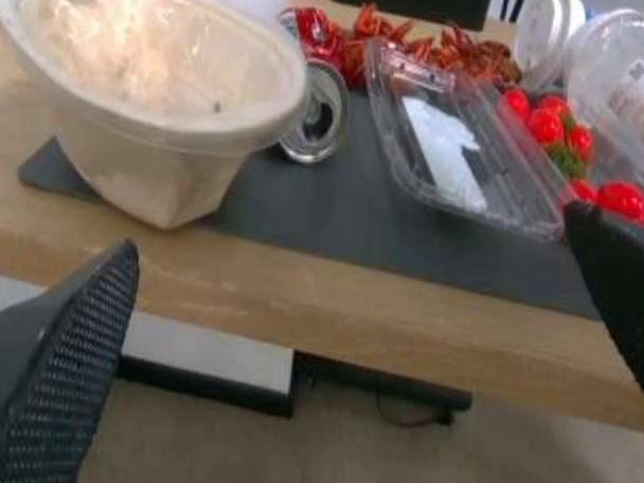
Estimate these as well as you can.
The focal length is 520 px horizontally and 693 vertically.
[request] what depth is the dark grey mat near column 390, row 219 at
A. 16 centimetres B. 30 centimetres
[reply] B.
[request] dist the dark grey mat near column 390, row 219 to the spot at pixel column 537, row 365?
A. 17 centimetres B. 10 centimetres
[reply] B.
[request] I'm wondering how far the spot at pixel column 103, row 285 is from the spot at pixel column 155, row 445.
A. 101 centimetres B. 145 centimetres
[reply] A.
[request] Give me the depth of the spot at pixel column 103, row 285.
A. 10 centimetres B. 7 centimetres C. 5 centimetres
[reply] A.
